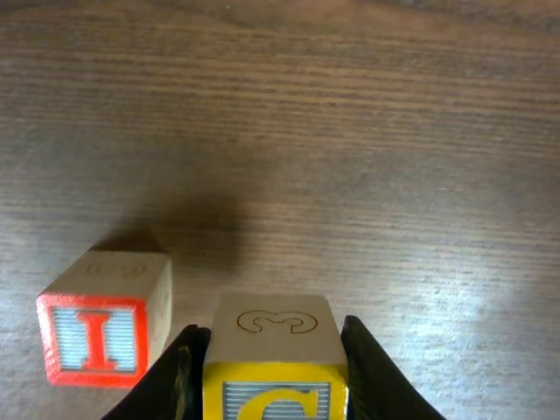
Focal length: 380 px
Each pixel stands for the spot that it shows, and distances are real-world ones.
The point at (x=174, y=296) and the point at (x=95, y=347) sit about 3 cm from each other.
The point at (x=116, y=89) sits 11 cm from the camera.
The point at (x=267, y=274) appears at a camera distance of 13 cm.
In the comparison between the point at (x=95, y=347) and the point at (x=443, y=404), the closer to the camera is the point at (x=95, y=347).
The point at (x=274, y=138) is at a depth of 12 cm.
